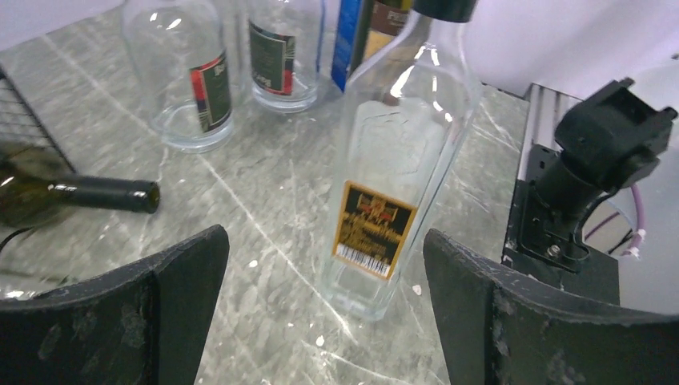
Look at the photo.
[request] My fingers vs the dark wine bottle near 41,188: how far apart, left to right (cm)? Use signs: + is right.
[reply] -23.8
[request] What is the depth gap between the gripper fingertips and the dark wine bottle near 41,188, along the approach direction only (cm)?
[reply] 9.7
